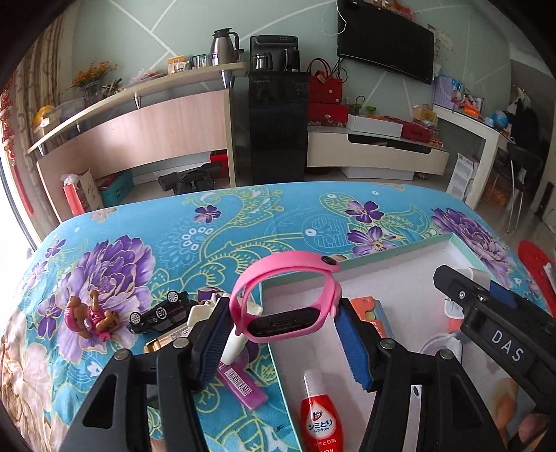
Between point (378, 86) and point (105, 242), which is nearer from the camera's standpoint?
point (105, 242)

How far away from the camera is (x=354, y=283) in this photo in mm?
224

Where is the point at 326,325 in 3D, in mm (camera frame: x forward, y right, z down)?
(188, 42, 76)

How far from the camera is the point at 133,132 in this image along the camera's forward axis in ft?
3.26

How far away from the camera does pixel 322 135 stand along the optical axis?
44.41 inches

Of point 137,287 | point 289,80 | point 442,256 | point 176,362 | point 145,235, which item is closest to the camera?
point 176,362

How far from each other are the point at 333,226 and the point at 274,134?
987mm

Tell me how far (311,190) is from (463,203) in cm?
41.1

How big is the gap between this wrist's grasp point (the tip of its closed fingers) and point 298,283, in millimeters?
81

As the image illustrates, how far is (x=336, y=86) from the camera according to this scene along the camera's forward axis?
1.10 m

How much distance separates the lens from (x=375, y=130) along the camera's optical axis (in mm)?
1195

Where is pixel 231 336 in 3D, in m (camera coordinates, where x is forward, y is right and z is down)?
(0.145, -0.037, 0.067)

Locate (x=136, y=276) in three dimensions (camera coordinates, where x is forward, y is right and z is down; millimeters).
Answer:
(224, -185, 40)

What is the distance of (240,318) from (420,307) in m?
0.20

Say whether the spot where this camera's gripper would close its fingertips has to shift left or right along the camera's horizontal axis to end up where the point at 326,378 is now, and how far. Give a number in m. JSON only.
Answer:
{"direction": "right", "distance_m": 0.037}

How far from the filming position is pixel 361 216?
1.032 ft

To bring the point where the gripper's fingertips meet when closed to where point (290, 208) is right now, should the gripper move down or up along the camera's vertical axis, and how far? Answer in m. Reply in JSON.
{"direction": "up", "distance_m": 0.090}

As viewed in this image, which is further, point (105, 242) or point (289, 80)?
point (289, 80)

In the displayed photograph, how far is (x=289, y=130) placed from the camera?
1073mm

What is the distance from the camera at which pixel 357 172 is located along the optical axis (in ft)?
4.57

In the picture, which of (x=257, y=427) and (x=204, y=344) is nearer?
(x=204, y=344)

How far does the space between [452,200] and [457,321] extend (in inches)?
14.95

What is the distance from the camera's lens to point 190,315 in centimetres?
14.8

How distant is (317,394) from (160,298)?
18.4cm

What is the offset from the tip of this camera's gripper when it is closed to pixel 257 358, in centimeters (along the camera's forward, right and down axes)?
(3.7, -2.1, 6.4)

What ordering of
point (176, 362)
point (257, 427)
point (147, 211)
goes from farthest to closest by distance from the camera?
point (147, 211), point (257, 427), point (176, 362)

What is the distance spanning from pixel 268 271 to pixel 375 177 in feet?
5.22
